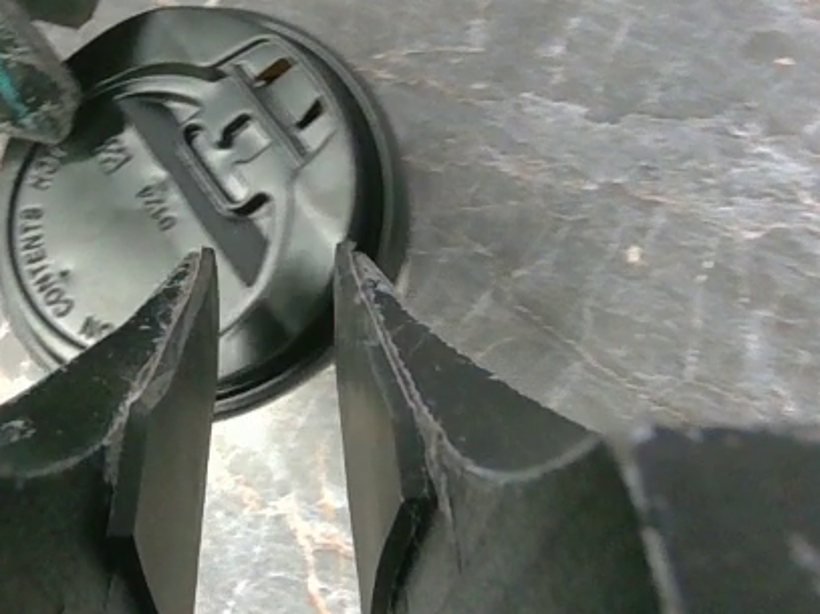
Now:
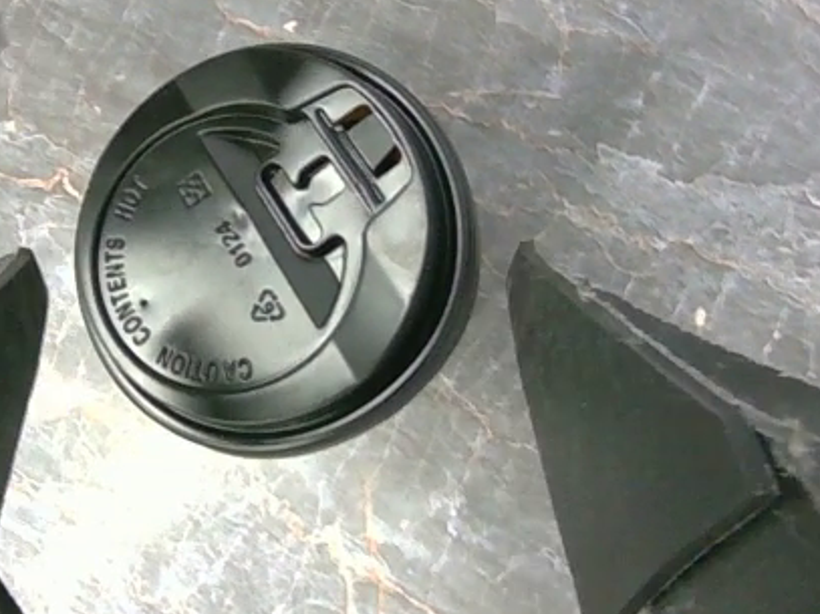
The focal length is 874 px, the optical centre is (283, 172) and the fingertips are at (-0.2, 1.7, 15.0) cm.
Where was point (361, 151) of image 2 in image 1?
[284, 106]
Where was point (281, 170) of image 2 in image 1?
[203, 130]
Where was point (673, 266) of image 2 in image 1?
[605, 206]
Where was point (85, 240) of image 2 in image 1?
[0, 212]
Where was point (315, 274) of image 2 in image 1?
[241, 234]
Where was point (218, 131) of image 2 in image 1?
[136, 95]
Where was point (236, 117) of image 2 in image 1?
[154, 79]
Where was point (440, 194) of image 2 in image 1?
[366, 144]
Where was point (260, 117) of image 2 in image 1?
[179, 78]
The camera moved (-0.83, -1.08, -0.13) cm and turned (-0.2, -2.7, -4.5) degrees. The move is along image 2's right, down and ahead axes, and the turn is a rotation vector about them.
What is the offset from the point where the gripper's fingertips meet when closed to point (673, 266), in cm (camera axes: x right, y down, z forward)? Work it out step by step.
In image 1: (605, 206)
Lens distortion: small
Without the rotation = (605, 206) rotated by (0.2, 2.7, 4.5) degrees = (649, 231)
Parallax in y = 231 - 266 = -35 px
Pixels from centre = 231 - 172 = 59 px
Depth = (focal length × move down - pixels from centre × move ahead) / parallax = (874 × (-1.08) - 59 × (-0.13)) / (-35) = (-943.92 - (-7.67)) / (-35) = -936.25 / (-35) = 26.8 cm
Right of the camera = (x - centre x) × depth / focal length = (673 - 283) × 26.8 / 874 = 12.0 cm
Down from the camera = (y - centre y) × depth / focal length = (266 - 172) × 26.8 / 874 = 2.9 cm
From the fingertips = (right, down, depth) - fingertips = (12.0, 2.9, 26.8) - (-0.2, 1.7, 15.0) = (12.2, 1.2, 11.8) cm
Between the fingers? no
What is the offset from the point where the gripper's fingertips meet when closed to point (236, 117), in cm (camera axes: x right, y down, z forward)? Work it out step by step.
In image 1: (154, 79)
Lens distortion: small
Without the rotation = (154, 79) rotated by (0.2, 2.7, 4.5) degrees = (203, 68)
Parallax in y = 68 - 117 = -49 px
Pixels from centre = 68 - 172 = -104 px
Depth = (focal length × move down - pixels from centre × move ahead) / parallax = (874 × (-1.08) - (-104) × (-0.13)) / (-49) = (-943.92 - 13.52) / (-49) = -957.44 / (-49) = 19.5 cm
Right of the camera = (x - centre x) × depth / focal length = (236 - 283) × 19.5 / 874 = -1.0 cm
Down from the camera = (y - centre y) × depth / focal length = (117 - 172) × 19.5 / 874 = -1.2 cm
From the fingertips = (right, down, depth) - fingertips = (-1.0, -1.2, 19.5) - (-0.2, 1.7, 15.0) = (-0.8, -2.9, 4.5) cm
Between the fingers? no
